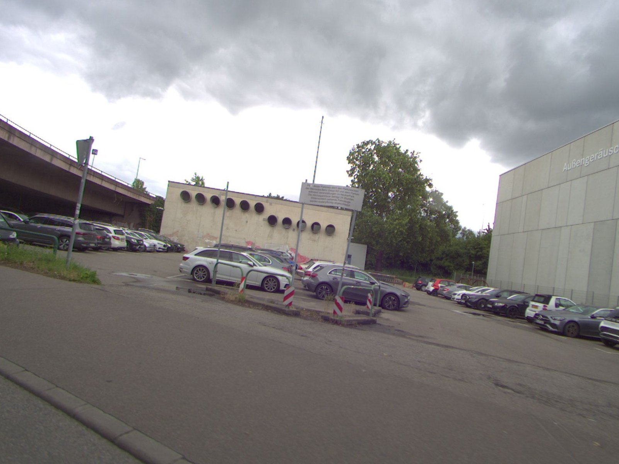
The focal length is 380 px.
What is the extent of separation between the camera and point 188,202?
3959cm

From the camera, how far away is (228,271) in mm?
15307

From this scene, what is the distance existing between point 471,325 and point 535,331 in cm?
360

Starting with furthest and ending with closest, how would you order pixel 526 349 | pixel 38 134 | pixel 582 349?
pixel 38 134, pixel 582 349, pixel 526 349

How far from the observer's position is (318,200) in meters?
10.6

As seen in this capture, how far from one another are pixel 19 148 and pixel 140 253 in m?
15.4

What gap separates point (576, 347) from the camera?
12563 mm

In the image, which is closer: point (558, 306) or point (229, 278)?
point (229, 278)

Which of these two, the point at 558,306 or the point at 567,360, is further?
the point at 558,306

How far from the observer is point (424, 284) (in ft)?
123

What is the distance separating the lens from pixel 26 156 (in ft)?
118

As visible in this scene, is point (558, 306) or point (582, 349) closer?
point (582, 349)

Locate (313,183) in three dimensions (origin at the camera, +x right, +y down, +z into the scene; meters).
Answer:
(0.11, -1.31, 10.70)

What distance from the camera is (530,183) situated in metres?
43.9

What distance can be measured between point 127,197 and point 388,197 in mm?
36432

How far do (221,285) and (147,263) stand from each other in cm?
700

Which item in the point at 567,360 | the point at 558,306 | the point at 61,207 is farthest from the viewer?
the point at 61,207

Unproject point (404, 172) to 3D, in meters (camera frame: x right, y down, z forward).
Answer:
(12.03, -7.31, 48.24)

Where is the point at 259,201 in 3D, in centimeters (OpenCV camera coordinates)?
(-515, -301, 3982)

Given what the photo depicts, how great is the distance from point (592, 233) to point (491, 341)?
1137 inches

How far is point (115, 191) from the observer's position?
4975 cm

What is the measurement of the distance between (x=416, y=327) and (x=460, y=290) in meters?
20.0

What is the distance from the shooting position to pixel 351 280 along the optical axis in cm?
1535
